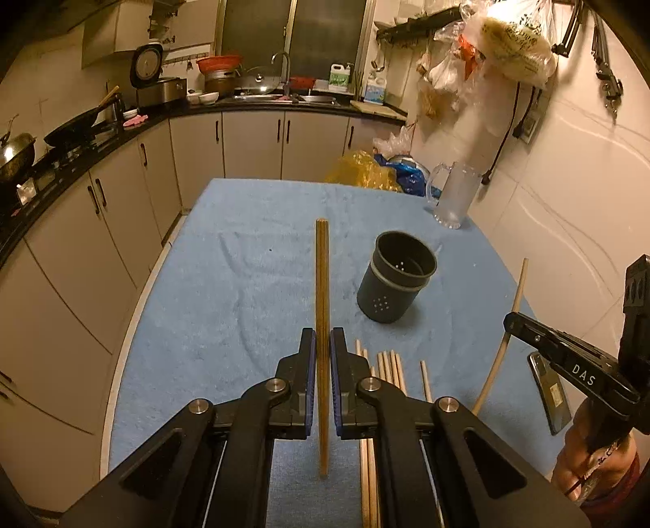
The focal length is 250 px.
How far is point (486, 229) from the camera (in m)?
0.692
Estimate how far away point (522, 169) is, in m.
0.500
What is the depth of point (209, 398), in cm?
22.2
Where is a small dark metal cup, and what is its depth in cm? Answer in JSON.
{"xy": [402, 250], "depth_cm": 32.1}
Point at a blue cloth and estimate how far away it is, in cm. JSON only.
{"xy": [228, 307], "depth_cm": 31.1}
